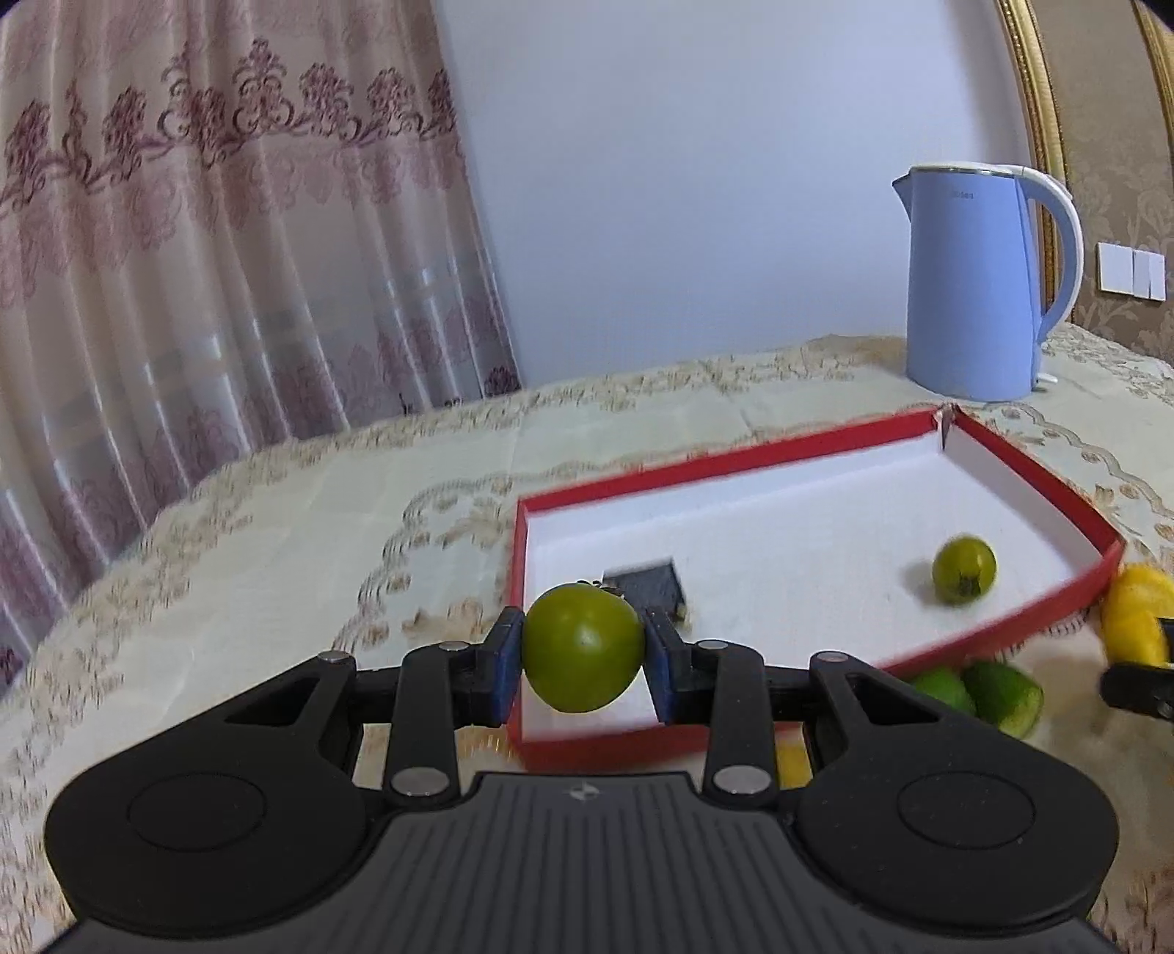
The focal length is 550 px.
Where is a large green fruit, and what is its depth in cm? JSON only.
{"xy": [580, 634], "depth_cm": 12.8}
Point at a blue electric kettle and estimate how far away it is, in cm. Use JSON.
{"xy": [980, 326], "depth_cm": 39.7}
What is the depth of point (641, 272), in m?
1.155
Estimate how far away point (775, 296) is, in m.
1.080
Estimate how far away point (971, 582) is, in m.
0.206
